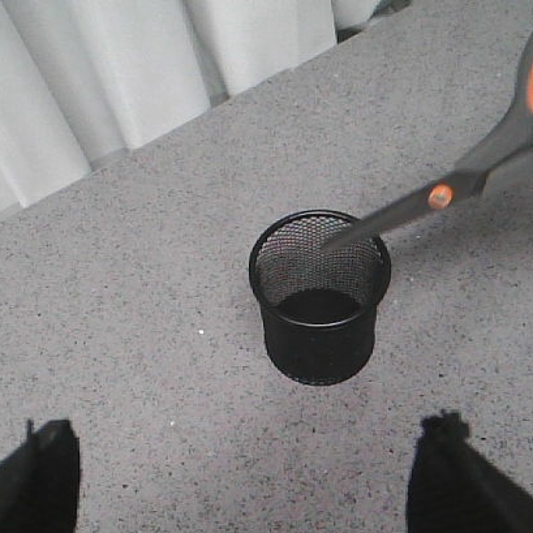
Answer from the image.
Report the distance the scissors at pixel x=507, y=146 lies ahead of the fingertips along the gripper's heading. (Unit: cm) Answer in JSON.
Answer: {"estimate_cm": 20.6}
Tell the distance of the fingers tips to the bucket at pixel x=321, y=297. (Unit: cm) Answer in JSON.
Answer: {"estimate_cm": 38.0}
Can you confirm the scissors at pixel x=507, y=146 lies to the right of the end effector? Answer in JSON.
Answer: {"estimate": true}
